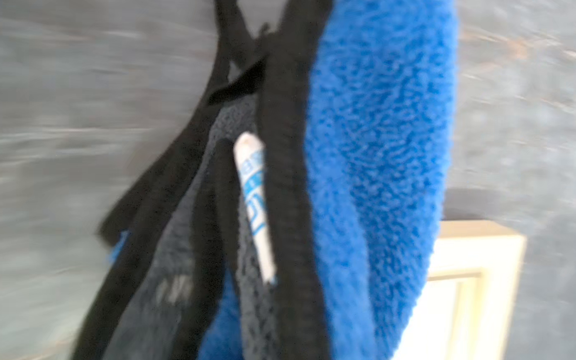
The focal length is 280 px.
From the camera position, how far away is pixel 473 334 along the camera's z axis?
5.51 inches

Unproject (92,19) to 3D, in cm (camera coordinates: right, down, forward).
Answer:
(-6.5, -5.1, 9.2)

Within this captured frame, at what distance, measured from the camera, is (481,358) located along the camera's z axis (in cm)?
14.3

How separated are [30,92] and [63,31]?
0.022 m

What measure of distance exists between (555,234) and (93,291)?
0.820ft

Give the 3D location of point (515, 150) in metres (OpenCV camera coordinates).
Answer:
(0.126, -0.015, 0.150)

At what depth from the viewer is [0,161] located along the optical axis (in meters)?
0.097

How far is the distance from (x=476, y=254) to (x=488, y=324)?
0.121ft

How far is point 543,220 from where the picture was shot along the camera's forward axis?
16.7 centimetres

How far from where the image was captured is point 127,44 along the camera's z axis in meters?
0.098

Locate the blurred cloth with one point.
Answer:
[380, 132]

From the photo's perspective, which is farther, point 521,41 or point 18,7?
point 521,41

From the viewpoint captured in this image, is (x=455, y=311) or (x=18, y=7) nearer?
(x=18, y=7)

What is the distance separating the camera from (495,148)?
5.75 inches

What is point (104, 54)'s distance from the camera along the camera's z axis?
97mm

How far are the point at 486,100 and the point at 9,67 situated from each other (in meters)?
0.198

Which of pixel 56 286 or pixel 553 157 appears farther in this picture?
pixel 553 157

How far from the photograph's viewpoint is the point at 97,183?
0.105 metres
